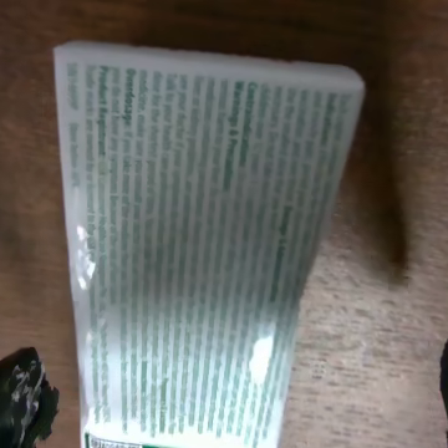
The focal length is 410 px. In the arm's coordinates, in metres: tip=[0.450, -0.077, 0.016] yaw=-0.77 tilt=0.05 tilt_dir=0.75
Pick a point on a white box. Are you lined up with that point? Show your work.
White box: pixel (203, 249)
Going straight down, the gripper lands at: (224, 370)
Gap right in the image ≈ -0.004 m
Gap up in the image ≈ 0.036 m
Image right, in the arm's axes = (cos(yaw), sin(yaw)) = (cos(-0.77), sin(-0.77)) = (0.718, -0.696)
Image up, in the arm's axes = (-sin(yaw), cos(yaw)) = (0.696, 0.718)
Move = gap right × image right + gap up × image up = -0.004 × (0.718, -0.696) + 0.036 × (0.696, 0.718) = (0.022, 0.029) m
Target = tip + move = (0.450, -0.077) + (0.022, 0.029) = (0.472, -0.048) m
Distance to move = √(0.022² + 0.029²) = 0.036 m
Lined up (within 0.02 m)? 0.036 ≥ 0.02, so no
